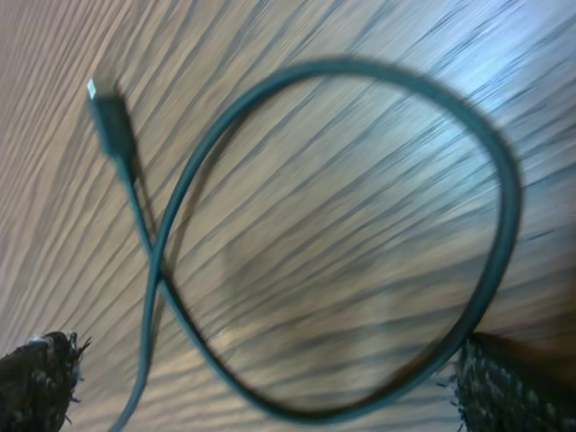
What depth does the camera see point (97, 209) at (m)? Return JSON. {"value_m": 0.177}
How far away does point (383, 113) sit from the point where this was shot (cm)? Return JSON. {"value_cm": 9.8}
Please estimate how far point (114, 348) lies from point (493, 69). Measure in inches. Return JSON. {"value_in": 7.8}
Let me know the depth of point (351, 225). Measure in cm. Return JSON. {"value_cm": 10.9}
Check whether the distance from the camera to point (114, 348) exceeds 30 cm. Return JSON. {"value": false}
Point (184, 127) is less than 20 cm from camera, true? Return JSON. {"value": true}
